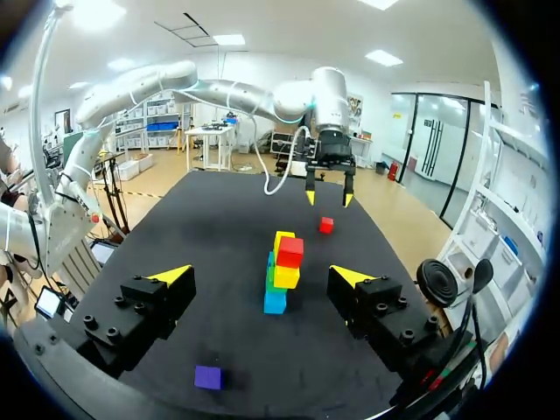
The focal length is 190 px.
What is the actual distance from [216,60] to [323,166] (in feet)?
14.655

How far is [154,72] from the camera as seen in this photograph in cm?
29.1

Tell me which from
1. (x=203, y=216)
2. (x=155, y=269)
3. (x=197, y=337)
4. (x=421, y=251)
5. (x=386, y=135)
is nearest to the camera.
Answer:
(x=197, y=337)

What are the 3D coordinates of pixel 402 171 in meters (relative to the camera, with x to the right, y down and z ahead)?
(3.255, -0.762, 3.541)

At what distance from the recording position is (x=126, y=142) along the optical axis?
3.076 metres

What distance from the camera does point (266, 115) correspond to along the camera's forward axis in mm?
481

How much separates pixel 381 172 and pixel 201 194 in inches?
186.22

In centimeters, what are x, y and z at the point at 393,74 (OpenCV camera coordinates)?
(312.2, -320.6, 293.5)

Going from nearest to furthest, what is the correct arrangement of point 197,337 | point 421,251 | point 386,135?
point 197,337 < point 421,251 < point 386,135

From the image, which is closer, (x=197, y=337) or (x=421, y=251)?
(x=197, y=337)

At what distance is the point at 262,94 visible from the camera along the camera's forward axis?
1.429ft

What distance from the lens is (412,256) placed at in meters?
1.442

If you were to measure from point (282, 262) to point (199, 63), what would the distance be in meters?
4.818

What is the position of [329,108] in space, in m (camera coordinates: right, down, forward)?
(0.155, -0.240, 0.402)

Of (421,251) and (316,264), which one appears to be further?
(421,251)

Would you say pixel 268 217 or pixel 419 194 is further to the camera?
pixel 419 194

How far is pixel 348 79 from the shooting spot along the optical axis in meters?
3.456

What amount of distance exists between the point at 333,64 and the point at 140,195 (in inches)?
187.94

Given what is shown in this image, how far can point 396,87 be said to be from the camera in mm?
3216

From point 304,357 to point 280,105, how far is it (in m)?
0.542

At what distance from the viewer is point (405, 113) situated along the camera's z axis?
3135 mm

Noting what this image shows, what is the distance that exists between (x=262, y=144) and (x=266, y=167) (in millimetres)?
1105

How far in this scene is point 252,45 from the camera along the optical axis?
2991 millimetres
